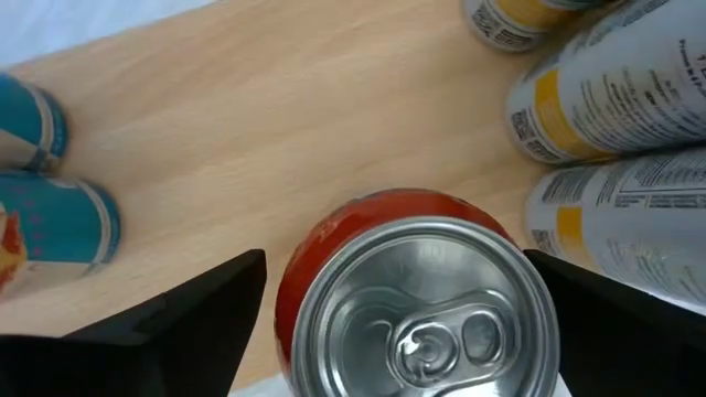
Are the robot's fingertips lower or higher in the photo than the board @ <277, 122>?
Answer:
Lower
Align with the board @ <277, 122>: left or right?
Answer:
Left
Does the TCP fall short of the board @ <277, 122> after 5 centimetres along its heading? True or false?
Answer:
True
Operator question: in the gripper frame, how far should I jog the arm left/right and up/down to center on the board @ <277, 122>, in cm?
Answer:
5.1 centimetres to the left / 3.1 centimetres up
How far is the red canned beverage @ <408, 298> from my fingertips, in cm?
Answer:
3.8 centimetres
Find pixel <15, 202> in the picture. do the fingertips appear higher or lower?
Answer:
Lower
